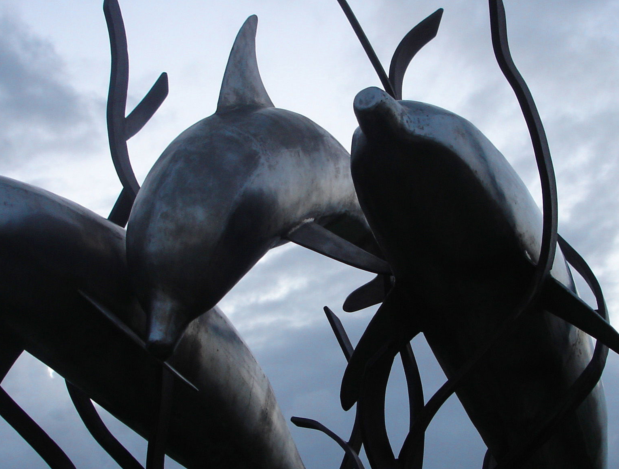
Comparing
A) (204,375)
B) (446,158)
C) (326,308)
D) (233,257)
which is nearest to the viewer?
(446,158)

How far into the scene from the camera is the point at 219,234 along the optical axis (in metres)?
6.22

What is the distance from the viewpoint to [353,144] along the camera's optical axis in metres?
5.36

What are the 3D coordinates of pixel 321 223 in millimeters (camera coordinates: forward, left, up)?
(7650, -109, 96)

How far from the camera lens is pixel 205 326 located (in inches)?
302

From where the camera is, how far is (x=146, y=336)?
6.06m

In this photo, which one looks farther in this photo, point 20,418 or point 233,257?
point 20,418

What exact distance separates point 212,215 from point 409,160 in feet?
5.63

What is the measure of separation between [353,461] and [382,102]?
4771mm

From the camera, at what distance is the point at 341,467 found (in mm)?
9528

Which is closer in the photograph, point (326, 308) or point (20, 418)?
point (20, 418)

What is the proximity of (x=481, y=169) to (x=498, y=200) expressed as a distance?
24 centimetres

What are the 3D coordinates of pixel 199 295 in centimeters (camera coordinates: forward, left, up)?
(618, 80, -44)

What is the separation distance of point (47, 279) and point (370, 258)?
258cm

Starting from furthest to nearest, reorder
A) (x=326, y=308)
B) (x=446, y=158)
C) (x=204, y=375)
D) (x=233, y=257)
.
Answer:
(x=326, y=308) > (x=204, y=375) > (x=233, y=257) > (x=446, y=158)

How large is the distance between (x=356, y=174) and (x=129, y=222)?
199 centimetres

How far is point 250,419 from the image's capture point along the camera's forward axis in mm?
7898

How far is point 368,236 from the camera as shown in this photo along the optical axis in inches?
330

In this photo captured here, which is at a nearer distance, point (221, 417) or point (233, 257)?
point (233, 257)

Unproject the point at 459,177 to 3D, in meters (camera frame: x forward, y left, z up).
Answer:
(5.28, -0.93, 0.35)

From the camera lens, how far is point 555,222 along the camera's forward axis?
5.39 meters

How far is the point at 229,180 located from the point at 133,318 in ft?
5.08

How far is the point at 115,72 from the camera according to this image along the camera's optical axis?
8277 millimetres
